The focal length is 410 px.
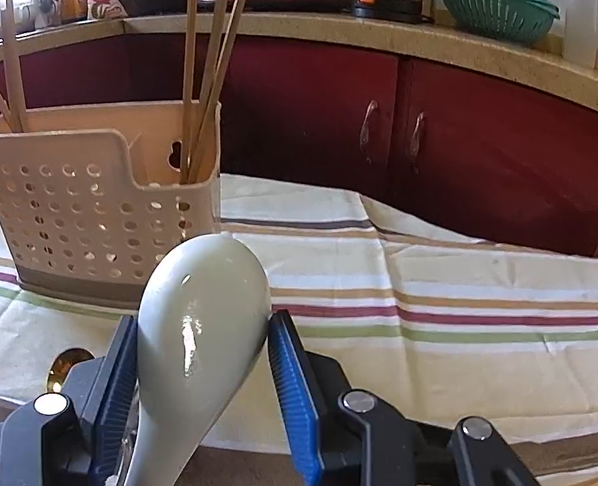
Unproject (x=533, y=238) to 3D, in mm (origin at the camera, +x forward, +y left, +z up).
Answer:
(566, -375, 3)

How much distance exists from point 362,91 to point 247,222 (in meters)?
0.31

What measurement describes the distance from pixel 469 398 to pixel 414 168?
1.430 feet

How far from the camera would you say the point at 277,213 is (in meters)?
0.46

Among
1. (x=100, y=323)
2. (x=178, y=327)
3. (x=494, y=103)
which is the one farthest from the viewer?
(x=494, y=103)

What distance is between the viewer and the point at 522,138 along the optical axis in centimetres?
50.3

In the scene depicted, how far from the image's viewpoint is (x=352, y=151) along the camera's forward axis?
66.4 centimetres

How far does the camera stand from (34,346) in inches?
9.72

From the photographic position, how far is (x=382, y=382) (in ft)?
0.85

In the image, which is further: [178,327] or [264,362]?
[264,362]

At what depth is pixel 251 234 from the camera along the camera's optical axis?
1.293 ft

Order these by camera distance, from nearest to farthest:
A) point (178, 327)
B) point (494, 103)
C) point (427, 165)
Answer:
point (178, 327) → point (494, 103) → point (427, 165)

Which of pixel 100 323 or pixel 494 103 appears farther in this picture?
pixel 494 103

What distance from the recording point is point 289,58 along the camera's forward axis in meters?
0.65

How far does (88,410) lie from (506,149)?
1.959 feet

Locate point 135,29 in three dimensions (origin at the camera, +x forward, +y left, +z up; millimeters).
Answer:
(832, 375, 523)

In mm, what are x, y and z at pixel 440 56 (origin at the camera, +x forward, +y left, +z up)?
(501, -210, 250)

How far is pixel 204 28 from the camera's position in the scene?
0.72m

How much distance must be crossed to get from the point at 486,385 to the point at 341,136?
19.35 inches

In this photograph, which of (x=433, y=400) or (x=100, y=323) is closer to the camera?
(x=433, y=400)

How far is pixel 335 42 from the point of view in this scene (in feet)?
1.91

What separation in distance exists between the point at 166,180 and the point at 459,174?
46.0cm

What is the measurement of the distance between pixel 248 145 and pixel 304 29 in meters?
0.28
